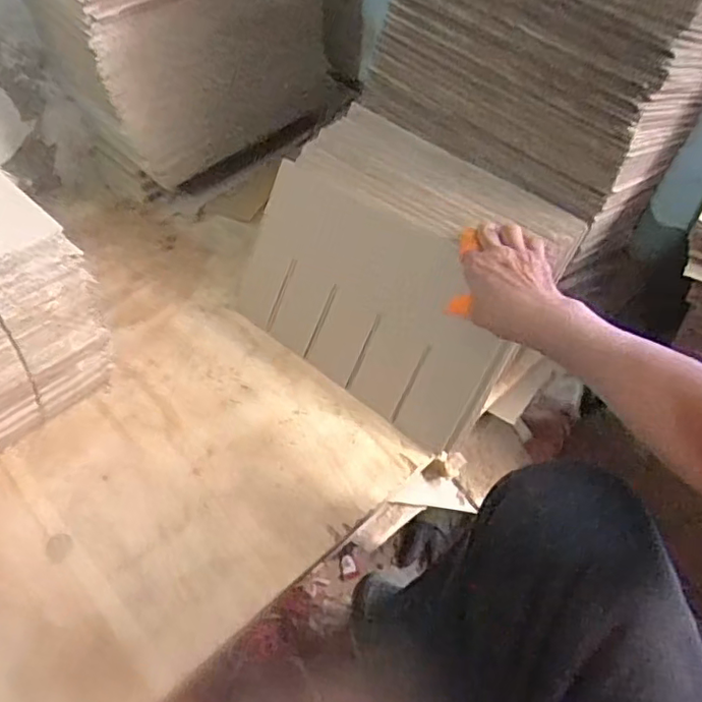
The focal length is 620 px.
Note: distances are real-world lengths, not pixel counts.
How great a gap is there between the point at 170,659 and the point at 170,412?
27.7cm

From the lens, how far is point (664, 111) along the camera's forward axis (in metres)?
0.635

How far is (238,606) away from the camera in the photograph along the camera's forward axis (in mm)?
565

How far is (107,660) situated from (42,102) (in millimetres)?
818

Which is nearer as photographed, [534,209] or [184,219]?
[534,209]

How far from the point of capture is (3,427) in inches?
26.24

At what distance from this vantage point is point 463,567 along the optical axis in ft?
2.463

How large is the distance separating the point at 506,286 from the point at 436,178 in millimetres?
238

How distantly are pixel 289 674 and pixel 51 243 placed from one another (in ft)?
2.079

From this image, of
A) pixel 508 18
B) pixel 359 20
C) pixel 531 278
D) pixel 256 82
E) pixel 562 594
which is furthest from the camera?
pixel 359 20

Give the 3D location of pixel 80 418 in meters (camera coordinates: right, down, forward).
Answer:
(-0.308, 0.077, 0.713)

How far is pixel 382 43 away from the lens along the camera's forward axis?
0.771 m

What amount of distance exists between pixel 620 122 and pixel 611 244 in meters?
0.312

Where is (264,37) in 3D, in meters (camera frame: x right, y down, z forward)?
(-0.126, -0.455, 0.905)

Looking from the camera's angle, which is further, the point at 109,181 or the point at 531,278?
the point at 109,181

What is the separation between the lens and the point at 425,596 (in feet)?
2.466

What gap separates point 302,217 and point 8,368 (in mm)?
352

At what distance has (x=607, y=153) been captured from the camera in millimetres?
630

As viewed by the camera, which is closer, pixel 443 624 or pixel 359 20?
pixel 443 624

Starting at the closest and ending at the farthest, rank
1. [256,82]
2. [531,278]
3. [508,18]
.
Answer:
[531,278]
[508,18]
[256,82]

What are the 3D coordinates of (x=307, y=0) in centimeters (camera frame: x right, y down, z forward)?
(-6.8, -54.9, 97.8)

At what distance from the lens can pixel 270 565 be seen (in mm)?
596

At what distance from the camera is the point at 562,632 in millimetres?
711
